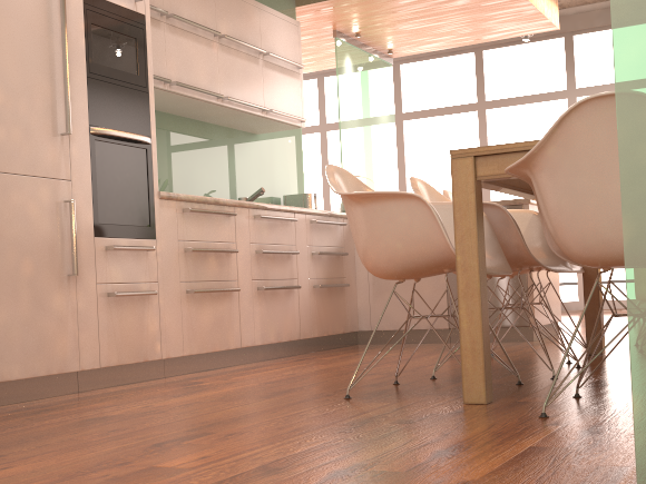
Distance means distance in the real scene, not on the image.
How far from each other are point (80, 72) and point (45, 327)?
1132 mm

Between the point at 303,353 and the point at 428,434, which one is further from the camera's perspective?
the point at 303,353

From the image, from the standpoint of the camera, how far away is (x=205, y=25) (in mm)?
5816

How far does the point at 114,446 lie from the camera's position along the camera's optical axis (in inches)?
99.4

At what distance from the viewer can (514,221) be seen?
12.6ft

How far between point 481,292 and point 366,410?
1.71ft

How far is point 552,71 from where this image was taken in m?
11.4

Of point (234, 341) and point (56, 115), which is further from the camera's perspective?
point (234, 341)

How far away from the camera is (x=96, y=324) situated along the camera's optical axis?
4.19 meters

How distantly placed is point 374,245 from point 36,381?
1488 millimetres

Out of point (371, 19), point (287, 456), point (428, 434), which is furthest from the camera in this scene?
point (371, 19)

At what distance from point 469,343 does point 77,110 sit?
2.04 metres

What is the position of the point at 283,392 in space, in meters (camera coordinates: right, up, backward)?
(-0.15, -0.58, -3.75)

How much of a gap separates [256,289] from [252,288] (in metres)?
0.05

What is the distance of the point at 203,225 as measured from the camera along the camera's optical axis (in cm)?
504

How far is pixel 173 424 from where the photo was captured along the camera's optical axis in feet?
9.61

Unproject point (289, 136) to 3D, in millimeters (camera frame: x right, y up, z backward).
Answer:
(-264, 807, -7554)

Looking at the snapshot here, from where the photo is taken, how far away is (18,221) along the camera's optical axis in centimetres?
380

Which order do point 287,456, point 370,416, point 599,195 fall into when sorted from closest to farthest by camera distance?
point 287,456
point 599,195
point 370,416

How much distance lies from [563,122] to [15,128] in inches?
85.4

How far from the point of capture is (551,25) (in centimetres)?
891

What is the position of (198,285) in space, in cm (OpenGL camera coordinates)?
(-63, -22, -496)

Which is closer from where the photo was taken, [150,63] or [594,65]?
[150,63]
